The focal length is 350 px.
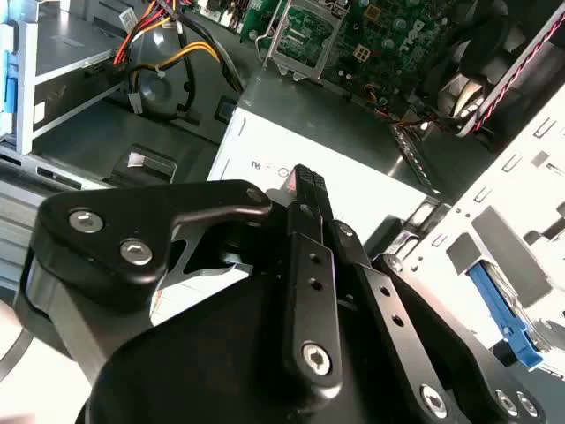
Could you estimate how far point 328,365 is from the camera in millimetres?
62

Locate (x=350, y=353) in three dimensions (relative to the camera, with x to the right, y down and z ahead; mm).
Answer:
(15, 32, 78)

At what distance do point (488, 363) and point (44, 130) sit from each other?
26.7cm

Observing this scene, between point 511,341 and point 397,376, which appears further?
point 511,341

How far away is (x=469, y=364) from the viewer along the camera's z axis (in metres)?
0.087

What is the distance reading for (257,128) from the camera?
0.652 ft

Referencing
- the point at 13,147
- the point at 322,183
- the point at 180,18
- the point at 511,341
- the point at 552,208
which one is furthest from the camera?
the point at 552,208

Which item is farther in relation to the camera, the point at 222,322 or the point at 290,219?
the point at 290,219

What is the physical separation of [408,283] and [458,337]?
22 mm

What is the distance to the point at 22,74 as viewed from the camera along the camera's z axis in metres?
0.183

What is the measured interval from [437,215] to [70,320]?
20.3 cm

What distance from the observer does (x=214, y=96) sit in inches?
13.29

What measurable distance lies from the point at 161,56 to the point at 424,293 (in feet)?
1.015

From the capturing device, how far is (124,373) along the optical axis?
0.053m

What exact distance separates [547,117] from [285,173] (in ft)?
0.455

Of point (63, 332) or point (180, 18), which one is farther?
point (180, 18)

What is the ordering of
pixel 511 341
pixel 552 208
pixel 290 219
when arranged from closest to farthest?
pixel 290 219 → pixel 511 341 → pixel 552 208

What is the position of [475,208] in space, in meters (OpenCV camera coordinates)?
(0.114, -0.001, 0.203)

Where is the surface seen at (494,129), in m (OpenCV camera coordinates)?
(0.119, -0.045, 0.192)

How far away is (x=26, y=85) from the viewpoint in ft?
0.615

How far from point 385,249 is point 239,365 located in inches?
7.21

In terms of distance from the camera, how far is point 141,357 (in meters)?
0.057

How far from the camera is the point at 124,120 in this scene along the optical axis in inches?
12.88
